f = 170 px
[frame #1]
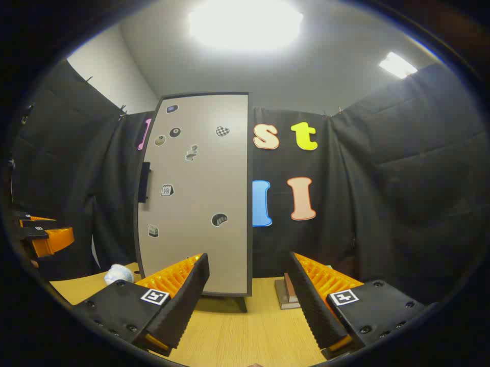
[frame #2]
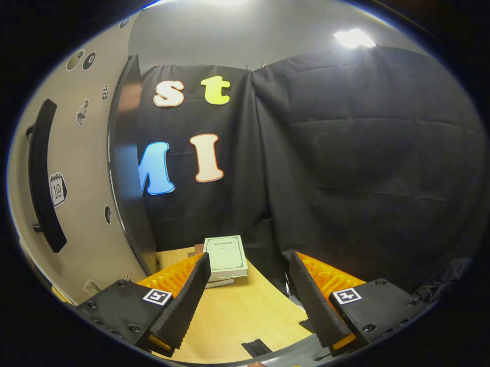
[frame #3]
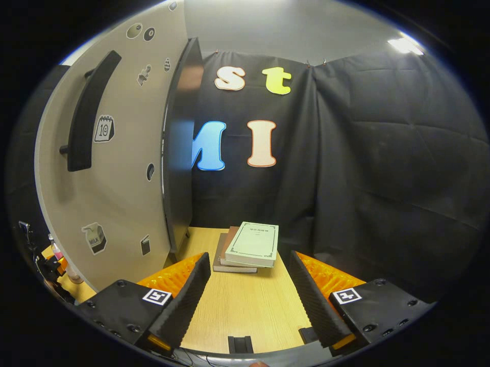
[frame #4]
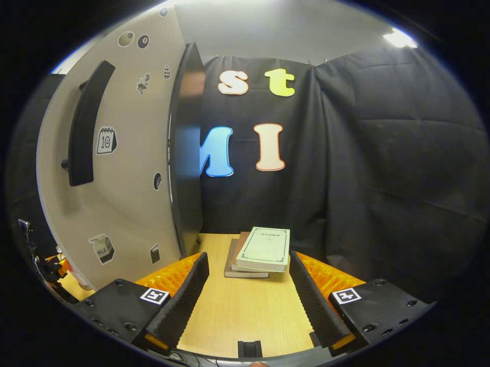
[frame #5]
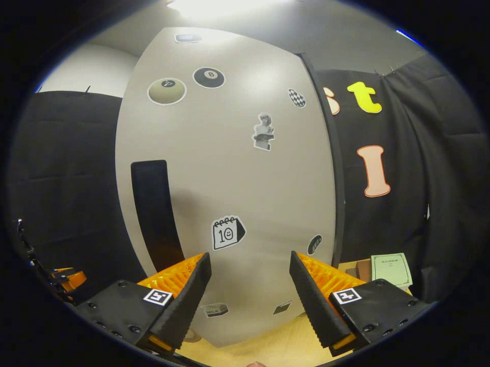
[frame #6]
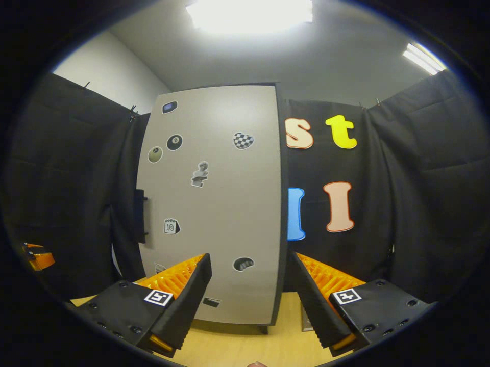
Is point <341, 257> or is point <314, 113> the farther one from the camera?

point <314, 113>

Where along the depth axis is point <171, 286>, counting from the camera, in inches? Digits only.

3.1

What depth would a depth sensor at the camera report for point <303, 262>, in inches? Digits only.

4.6

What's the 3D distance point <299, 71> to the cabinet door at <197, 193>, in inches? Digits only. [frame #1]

95.1

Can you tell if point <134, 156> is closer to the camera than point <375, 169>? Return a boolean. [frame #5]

True

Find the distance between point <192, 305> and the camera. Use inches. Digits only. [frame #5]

2.9

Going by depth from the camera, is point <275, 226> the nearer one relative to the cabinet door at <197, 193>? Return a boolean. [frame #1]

False

